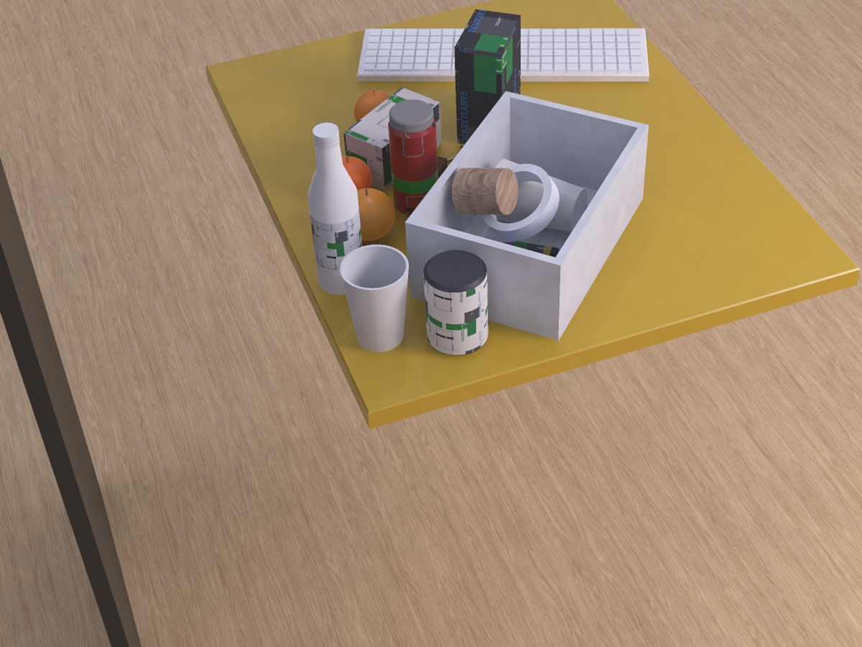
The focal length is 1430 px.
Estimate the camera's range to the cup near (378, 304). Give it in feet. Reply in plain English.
I'd estimate 5.4 ft.
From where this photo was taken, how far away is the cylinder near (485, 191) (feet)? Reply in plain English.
Approximately 5.7 ft.
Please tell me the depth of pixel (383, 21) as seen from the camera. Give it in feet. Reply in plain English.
It's about 12.7 ft away.
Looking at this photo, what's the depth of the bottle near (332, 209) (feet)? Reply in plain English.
5.6 ft, roughly.
